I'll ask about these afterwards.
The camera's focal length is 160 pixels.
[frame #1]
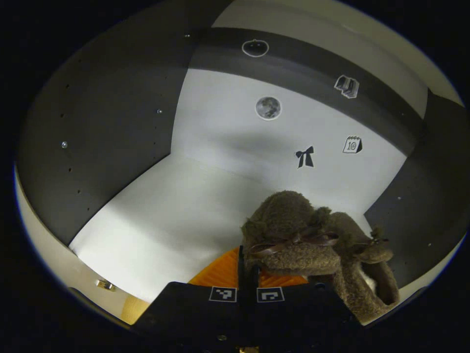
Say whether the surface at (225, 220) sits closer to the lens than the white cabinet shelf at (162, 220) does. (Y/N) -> N
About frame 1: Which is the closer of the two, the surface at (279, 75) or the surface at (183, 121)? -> The surface at (279, 75)
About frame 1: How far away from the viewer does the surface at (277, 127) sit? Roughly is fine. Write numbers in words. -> Ten inches
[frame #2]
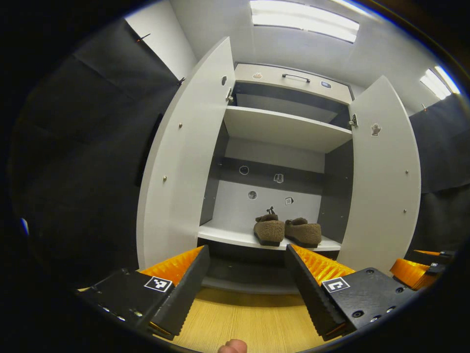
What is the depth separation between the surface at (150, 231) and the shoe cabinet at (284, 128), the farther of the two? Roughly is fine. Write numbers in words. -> Fourteen inches
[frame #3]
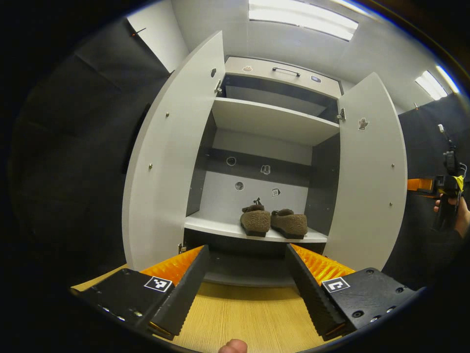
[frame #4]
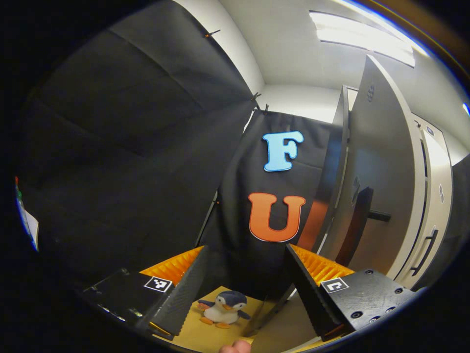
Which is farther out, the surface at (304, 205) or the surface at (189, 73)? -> The surface at (304, 205)
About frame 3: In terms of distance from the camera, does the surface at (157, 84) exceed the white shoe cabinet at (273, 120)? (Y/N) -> Y
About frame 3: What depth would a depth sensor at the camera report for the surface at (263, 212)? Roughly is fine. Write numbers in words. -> Seventeen inches
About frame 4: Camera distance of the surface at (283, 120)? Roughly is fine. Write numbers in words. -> Forty-two inches
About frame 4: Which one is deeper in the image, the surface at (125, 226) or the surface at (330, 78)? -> The surface at (330, 78)
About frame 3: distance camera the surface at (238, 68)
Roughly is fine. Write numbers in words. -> Twenty inches
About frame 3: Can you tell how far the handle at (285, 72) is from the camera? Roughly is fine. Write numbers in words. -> Nineteen inches
